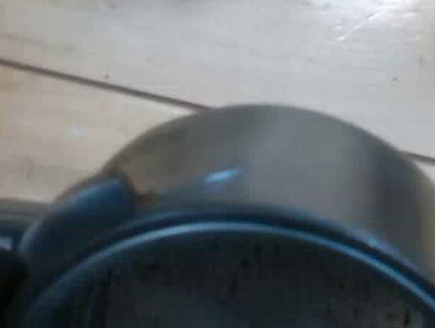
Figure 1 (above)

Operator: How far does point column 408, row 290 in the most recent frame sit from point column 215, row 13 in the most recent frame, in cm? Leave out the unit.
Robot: 18.8
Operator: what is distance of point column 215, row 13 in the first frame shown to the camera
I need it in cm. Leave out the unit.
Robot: 27.0
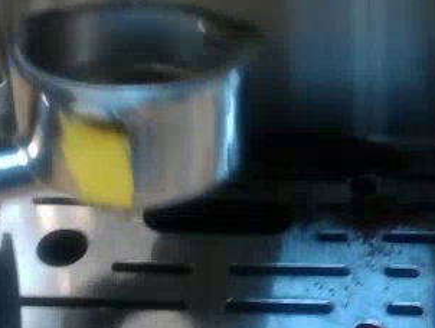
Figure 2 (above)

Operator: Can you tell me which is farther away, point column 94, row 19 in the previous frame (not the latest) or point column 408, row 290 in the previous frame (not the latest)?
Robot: point column 94, row 19 in the previous frame (not the latest)
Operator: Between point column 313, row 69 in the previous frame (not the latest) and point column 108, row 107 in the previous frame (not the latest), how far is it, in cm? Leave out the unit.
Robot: 7.7
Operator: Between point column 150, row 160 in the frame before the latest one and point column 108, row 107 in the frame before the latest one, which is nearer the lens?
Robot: point column 150, row 160 in the frame before the latest one
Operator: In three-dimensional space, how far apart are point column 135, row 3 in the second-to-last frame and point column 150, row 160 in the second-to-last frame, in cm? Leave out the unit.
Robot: 18.1
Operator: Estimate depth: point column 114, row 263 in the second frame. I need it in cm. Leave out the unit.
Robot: 32.2
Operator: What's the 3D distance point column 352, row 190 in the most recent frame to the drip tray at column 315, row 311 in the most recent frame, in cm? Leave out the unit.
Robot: 6.1
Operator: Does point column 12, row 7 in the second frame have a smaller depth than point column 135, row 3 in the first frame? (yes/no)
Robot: no
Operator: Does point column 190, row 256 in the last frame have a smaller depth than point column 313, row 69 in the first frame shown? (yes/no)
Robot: no
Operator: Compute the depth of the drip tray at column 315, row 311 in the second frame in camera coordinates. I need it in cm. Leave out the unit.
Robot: 30.1
